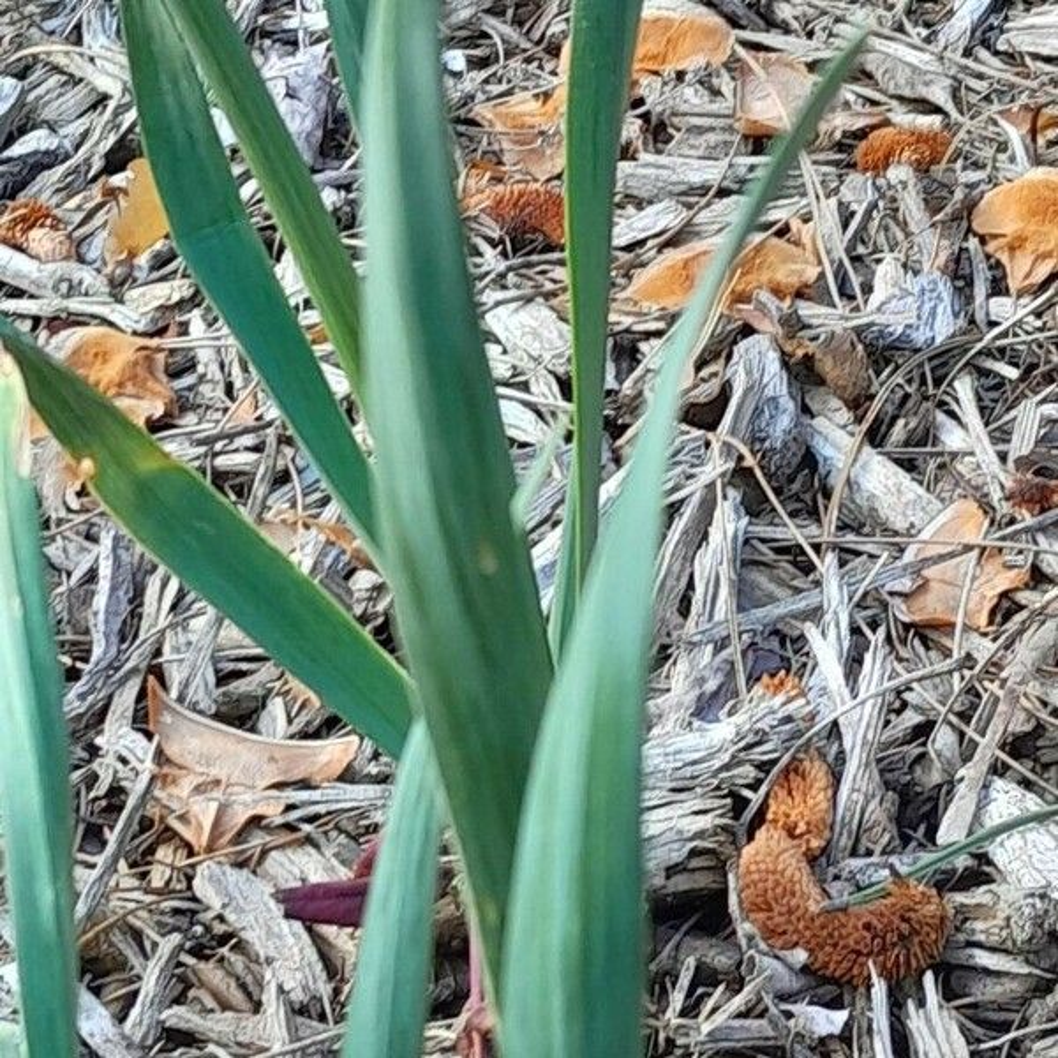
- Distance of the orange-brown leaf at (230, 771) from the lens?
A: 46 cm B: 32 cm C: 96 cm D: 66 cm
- D
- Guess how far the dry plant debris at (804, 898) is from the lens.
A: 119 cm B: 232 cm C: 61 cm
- C
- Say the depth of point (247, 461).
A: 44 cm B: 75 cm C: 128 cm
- B
